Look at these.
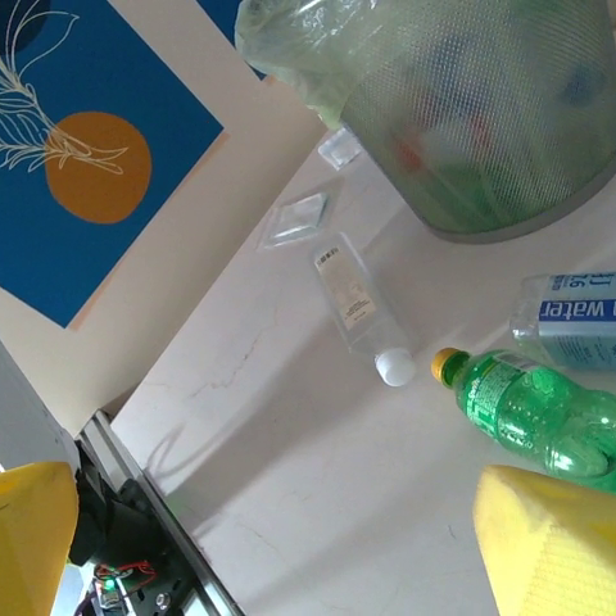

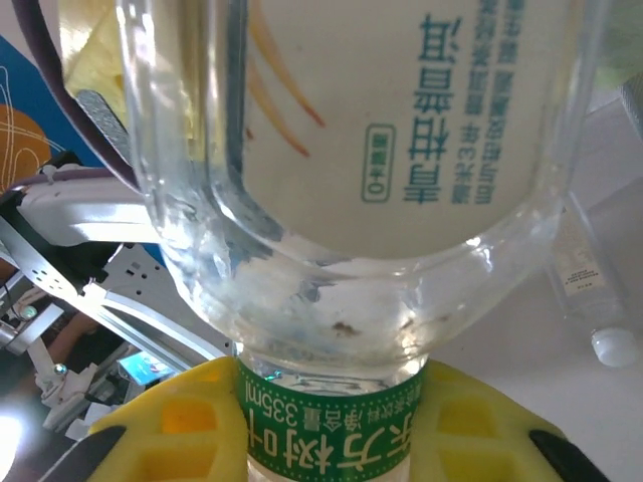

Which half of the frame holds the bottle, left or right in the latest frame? right
